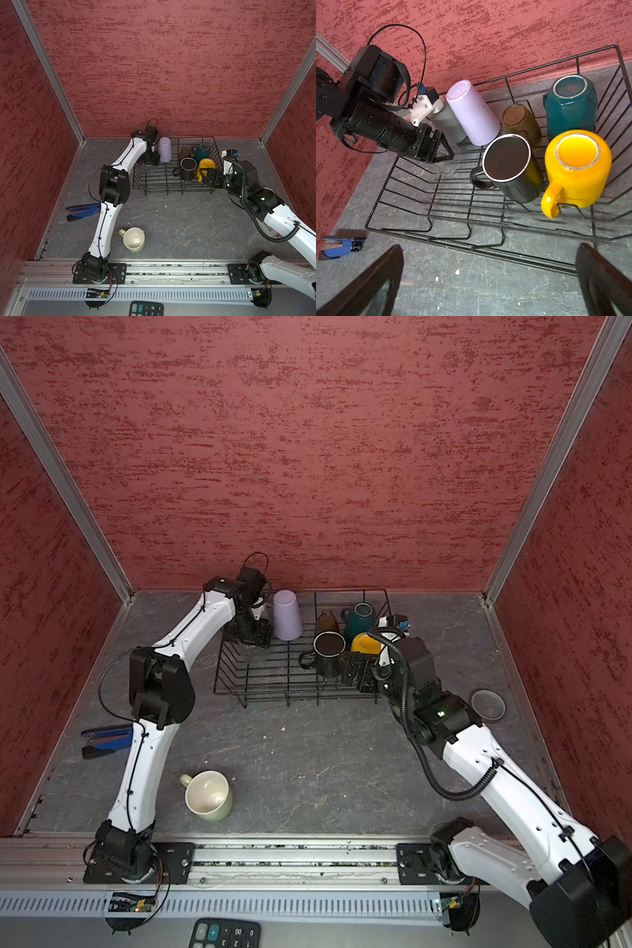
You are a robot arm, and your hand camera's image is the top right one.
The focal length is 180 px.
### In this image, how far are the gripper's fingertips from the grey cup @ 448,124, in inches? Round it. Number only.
15

